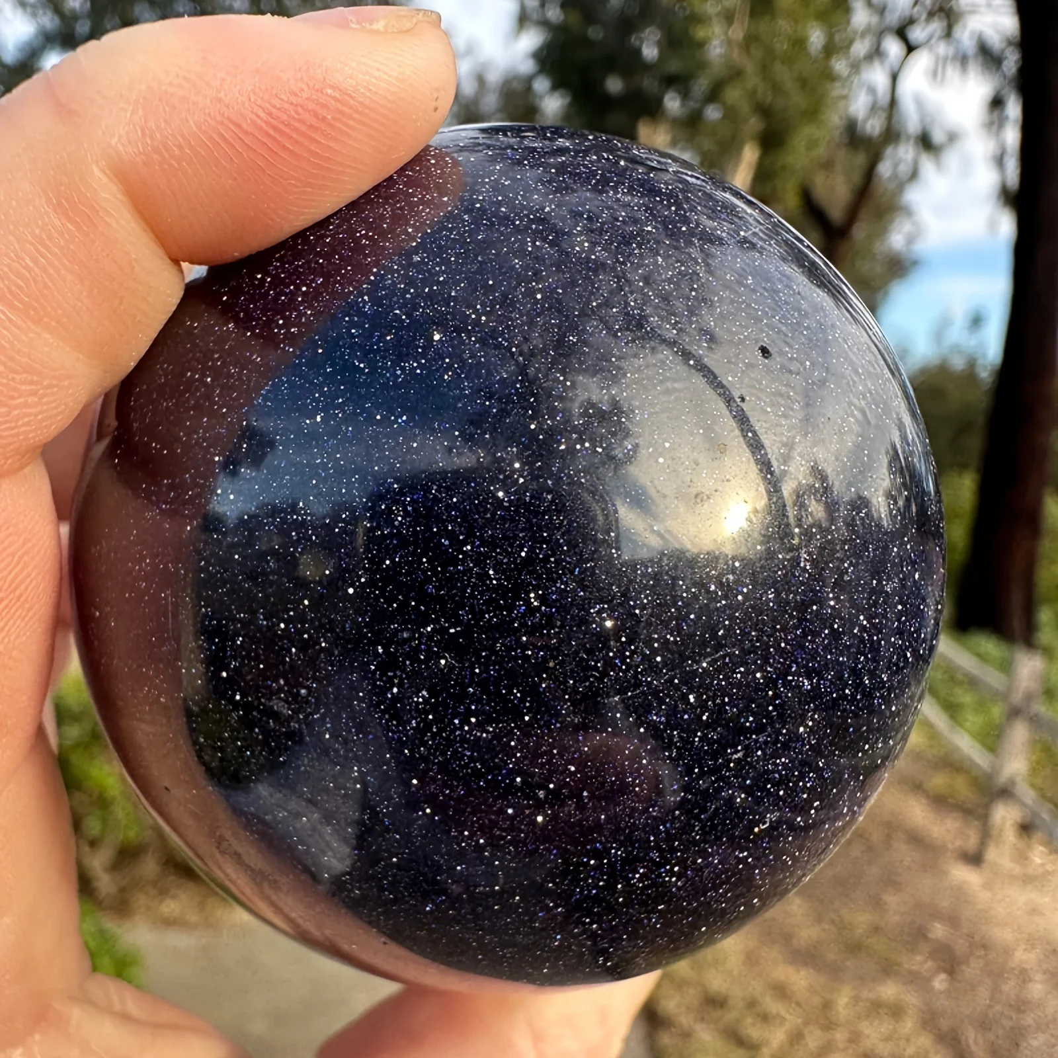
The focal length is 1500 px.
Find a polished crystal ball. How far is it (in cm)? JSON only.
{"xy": [511, 564], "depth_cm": 11.4}
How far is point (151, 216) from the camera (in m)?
0.119
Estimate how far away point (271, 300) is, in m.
0.118
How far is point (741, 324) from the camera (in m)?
0.117
